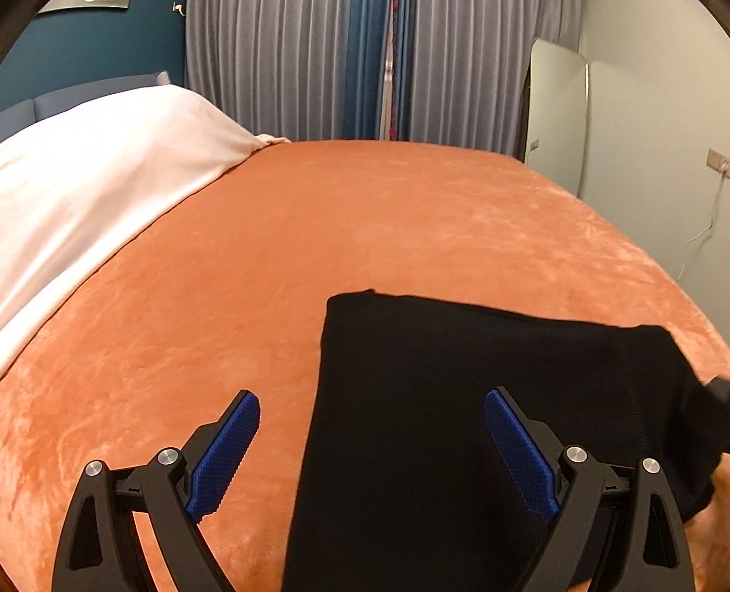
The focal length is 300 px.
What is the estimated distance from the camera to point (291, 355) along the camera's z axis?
249 mm

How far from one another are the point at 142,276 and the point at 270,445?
0.348 meters

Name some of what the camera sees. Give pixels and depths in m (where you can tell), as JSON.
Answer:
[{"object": "black pants", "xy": [459, 413]}, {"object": "white duvet", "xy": [80, 189]}, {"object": "orange bed cover", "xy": [323, 238], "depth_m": 0.435}, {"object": "tall mirror", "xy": [557, 116]}]

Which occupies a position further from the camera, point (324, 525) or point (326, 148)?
point (326, 148)

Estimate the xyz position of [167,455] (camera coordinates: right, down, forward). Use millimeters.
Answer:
(-59, 46, 66)

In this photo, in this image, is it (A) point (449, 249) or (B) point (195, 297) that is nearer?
(B) point (195, 297)

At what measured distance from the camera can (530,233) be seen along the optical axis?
19.04 inches

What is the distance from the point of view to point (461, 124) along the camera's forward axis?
170.5cm

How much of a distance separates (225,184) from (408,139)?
1.437 metres

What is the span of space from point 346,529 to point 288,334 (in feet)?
0.591

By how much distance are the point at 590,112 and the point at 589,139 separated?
0.226m

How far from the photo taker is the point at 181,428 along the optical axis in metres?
0.181

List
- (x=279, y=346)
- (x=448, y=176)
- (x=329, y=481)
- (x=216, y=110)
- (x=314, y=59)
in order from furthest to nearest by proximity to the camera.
(x=314, y=59) > (x=216, y=110) > (x=448, y=176) > (x=279, y=346) > (x=329, y=481)

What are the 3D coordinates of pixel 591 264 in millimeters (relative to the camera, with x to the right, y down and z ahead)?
(381, -59, 405)

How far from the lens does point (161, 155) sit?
58.8cm

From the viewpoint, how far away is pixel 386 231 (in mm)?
457

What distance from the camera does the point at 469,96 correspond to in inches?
62.34

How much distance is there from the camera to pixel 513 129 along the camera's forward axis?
1.658 metres
